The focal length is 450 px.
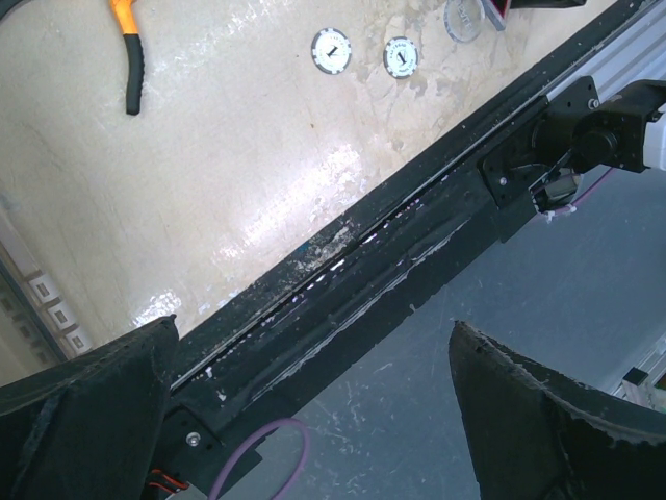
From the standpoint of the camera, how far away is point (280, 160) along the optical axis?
0.427 m

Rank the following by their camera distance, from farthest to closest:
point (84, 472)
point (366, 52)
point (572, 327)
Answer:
point (572, 327)
point (366, 52)
point (84, 472)

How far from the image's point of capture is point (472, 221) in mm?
531

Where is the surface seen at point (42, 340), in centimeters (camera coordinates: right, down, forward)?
(-17.8, 5.5, 27.3)

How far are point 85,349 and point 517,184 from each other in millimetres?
485

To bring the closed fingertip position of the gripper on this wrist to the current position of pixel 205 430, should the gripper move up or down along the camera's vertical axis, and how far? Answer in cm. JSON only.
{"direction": "down", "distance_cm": 15.6}

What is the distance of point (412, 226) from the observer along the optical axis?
0.504 metres

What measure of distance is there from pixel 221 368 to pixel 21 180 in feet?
0.779

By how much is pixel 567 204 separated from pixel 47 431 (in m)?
0.631

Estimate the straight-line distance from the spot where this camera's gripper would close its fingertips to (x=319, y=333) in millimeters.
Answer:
339

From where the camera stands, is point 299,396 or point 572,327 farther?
point 572,327

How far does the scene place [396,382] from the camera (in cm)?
53.9

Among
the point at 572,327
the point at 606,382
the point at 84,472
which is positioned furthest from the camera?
the point at 606,382

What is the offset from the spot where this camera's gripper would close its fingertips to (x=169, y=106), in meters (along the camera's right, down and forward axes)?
(-0.132, -0.146, 0.229)

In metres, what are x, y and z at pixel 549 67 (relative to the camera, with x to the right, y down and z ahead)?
(0.264, -0.222, 0.539)

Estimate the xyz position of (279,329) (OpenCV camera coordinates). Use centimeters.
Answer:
(-5.5, 8.2, 46.3)

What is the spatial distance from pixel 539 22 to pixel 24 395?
1.982 feet

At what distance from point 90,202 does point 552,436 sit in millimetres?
383

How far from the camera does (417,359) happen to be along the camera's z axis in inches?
21.44

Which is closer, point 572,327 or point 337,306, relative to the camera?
point 337,306

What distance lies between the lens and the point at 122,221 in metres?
0.381

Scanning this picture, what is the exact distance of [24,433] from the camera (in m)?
0.073

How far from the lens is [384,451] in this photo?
1.824 feet

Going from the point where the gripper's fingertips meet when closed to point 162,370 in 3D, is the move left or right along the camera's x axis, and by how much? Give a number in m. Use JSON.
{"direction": "left", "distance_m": 0.044}

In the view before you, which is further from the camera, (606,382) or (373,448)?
(606,382)

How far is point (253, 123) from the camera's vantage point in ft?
1.341

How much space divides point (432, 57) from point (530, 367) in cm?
43.9
